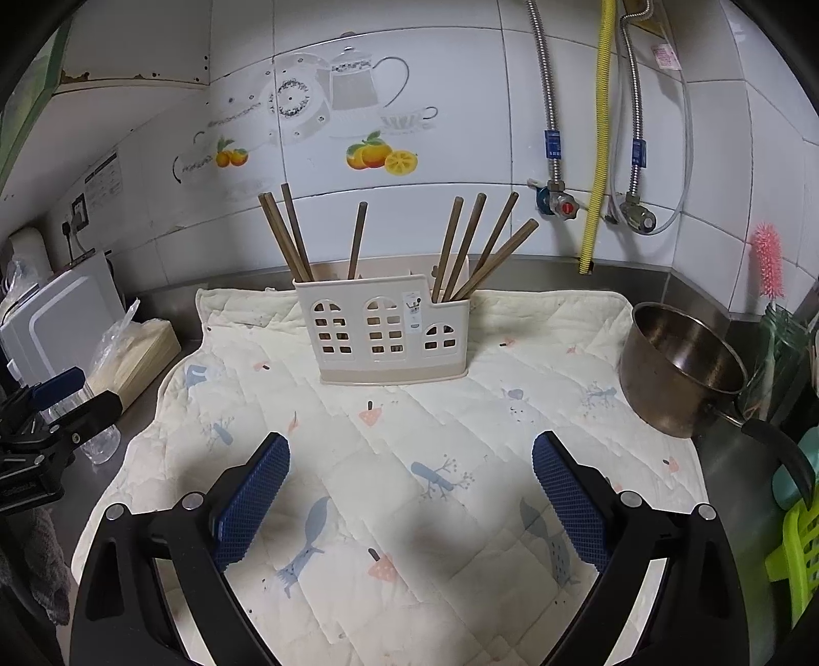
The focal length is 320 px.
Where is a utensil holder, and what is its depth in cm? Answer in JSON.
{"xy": [376, 329], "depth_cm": 35.1}
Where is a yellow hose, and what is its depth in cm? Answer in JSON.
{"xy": [587, 236], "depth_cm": 40.2}
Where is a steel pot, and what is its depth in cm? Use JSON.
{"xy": [678, 384], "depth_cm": 23.2}
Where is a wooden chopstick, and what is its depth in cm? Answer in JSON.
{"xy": [524, 232], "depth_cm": 25.4}
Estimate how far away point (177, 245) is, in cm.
46.5
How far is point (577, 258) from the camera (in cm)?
43.1
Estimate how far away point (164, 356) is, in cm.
47.0
